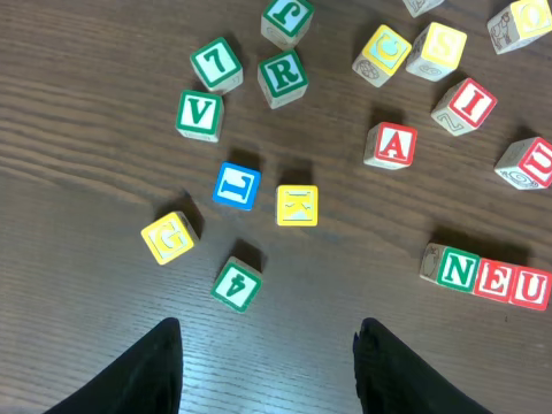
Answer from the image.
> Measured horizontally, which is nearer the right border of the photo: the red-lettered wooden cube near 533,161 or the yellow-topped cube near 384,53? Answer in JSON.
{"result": "the red-lettered wooden cube"}
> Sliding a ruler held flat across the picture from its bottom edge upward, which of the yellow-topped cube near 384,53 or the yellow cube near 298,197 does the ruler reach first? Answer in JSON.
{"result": "the yellow cube"}
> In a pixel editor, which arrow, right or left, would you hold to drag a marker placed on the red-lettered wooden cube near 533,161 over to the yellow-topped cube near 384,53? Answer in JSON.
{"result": "left"}
